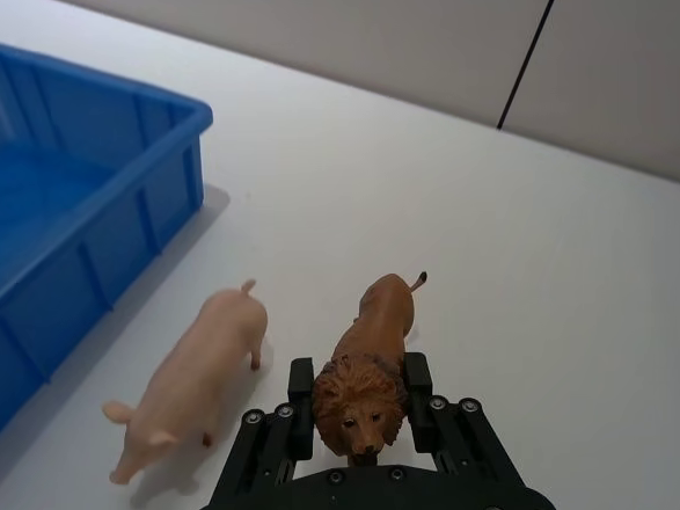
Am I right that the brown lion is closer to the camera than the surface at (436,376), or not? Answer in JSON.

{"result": true}

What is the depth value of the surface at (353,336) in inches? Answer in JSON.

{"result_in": 6.6}

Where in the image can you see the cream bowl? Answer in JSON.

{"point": null}

